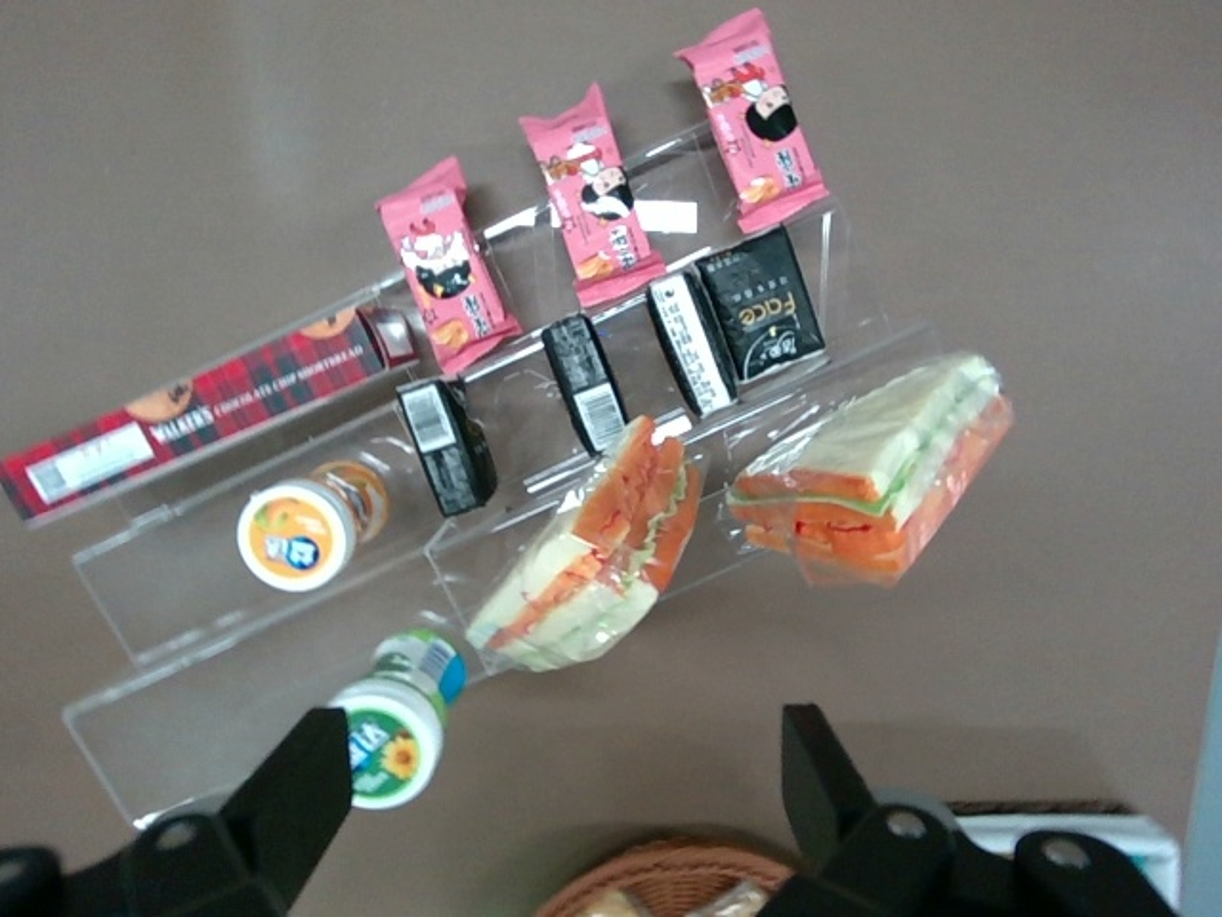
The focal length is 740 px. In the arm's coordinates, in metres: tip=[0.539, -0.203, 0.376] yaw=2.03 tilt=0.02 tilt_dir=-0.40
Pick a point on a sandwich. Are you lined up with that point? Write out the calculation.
Sandwich: at (592, 574)
Where the gripper would land: (602, 545)
Gap right in the picture ≈ -0.004 m
Gap up in the picture ≈ -0.011 m
Picture right, in the arm's axes = (cos(yaw), sin(yaw)) = (cos(2.03), sin(2.03)) = (-0.443, 0.896)
Picture up, in the arm's axes = (-sin(yaw), cos(yaw)) = (-0.896, -0.443)
Move = gap right × picture right + gap up × picture up = -0.004 × (-0.443, 0.896) + (-0.011) × (-0.896, -0.443) = (0.012, 0.001) m
New position = tip + move = (0.539, -0.203) + (0.012, 0.001) = (0.551, -0.202) m
Length of the move = √(0.012² + 0.001²) = 0.012 m
Lined up (within 0.02 m)? 0.012 < 0.02, so yes
